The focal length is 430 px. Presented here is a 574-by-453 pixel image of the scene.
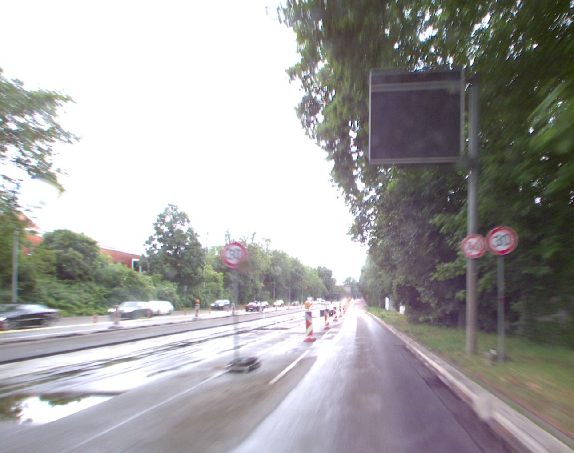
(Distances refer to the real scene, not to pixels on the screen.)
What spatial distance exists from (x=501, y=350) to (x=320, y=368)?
15.3 feet

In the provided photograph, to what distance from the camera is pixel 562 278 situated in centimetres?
1078

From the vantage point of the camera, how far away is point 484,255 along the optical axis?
10362 mm

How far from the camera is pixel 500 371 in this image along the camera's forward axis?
277 inches

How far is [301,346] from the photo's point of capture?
49.3 ft

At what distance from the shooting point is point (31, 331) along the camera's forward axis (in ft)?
75.0

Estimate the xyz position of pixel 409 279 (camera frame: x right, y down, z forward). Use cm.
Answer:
(660, 275, 2216)

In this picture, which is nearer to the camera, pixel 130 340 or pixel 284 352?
pixel 284 352

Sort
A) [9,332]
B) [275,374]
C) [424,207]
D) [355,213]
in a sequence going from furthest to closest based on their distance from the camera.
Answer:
[355,213] → [9,332] → [424,207] → [275,374]

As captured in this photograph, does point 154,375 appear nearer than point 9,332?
Yes

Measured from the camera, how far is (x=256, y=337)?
19.4 meters

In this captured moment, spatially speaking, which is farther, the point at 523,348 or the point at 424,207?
the point at 424,207

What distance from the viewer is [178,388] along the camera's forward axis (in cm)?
795

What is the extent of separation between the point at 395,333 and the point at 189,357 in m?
11.6

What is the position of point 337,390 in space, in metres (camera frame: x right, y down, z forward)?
(0.89, 2.82, 7.18)

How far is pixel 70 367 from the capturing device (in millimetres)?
11161

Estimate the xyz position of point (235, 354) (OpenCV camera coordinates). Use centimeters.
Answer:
(-149, 385, 1308)

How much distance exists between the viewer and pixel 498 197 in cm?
1166

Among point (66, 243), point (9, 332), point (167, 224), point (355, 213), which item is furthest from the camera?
point (167, 224)

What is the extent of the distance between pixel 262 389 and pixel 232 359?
477 centimetres

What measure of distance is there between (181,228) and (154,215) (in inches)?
152

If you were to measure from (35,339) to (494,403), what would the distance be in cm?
1756

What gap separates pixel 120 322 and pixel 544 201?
73.4 feet
